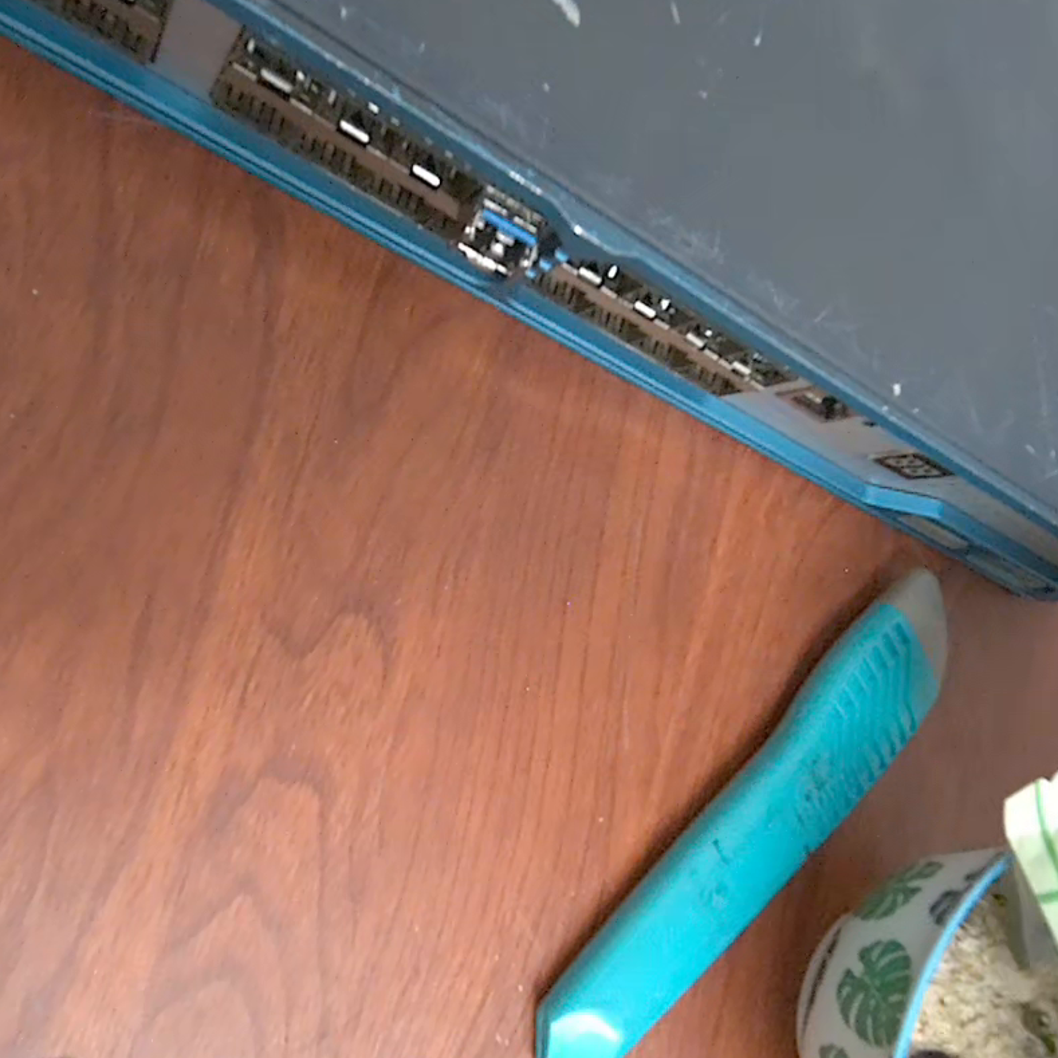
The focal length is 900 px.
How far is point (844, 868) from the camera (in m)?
0.254
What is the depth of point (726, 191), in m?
0.170
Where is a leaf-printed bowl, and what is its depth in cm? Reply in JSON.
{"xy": [850, 1002], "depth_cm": 21.0}
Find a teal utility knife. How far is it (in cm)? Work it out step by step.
Pixel: (747, 833)
Edges: (710, 801), (795, 871)
Span in the image = √((795 − 710)² + (871 − 801)²) = 110 px
Real span ≈ 2.8 cm
Depth = focal length × real span ÷ span in the image = 900 × 2.8 ÷ 110 = 22.9 cm
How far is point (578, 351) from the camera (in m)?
0.206
